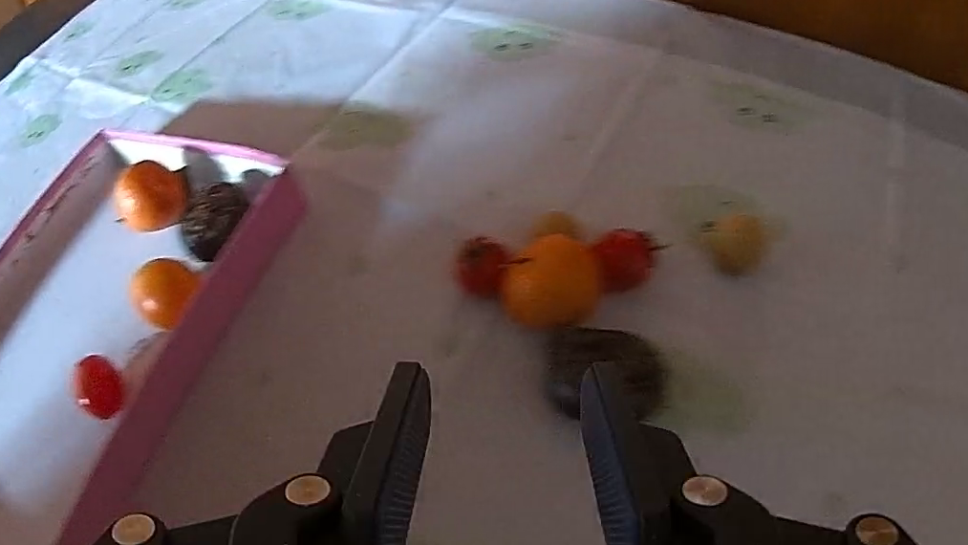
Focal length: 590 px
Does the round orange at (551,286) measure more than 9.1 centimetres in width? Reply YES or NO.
NO
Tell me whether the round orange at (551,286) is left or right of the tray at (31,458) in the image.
right
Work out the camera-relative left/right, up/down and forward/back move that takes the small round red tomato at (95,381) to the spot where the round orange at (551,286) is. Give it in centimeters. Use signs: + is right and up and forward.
(+20, +5, +1)
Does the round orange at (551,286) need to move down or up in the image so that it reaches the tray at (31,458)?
down
